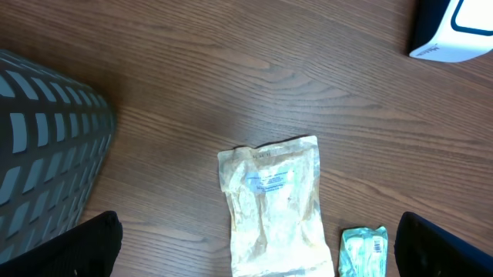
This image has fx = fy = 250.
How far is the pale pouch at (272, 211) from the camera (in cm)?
38.1
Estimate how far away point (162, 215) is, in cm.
38.2
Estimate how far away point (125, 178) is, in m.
0.370
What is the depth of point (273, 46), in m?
0.363
